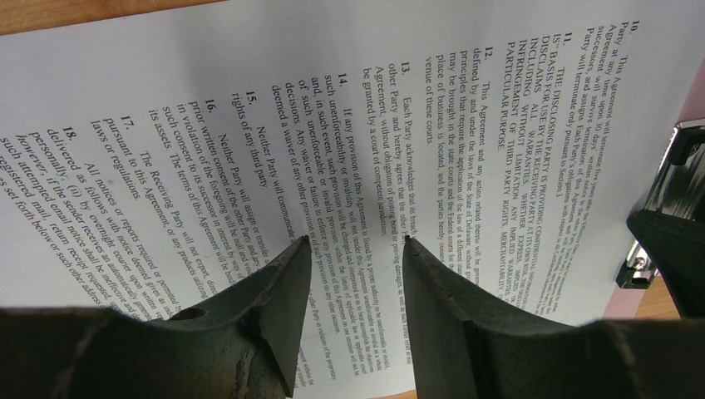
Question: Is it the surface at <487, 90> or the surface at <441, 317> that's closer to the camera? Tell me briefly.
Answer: The surface at <441, 317>, I think.

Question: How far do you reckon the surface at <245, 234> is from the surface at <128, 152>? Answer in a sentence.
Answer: I get 2.0 inches.

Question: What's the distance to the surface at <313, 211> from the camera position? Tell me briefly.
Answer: Close to 5.7 inches.

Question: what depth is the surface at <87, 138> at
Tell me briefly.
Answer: Looks like 4.5 inches.

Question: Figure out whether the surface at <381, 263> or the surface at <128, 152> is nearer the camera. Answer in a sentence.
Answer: The surface at <128, 152> is in front.

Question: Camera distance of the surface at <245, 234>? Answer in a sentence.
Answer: It's 5.7 inches away.

